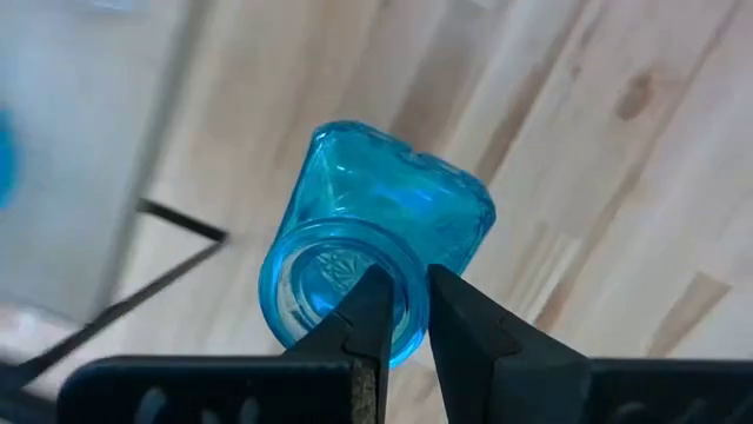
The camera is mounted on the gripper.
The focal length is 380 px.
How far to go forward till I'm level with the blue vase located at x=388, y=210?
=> The blue vase located at x=388, y=210 is 1.5 centimetres ahead.
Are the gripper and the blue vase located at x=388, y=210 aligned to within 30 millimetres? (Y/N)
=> Y
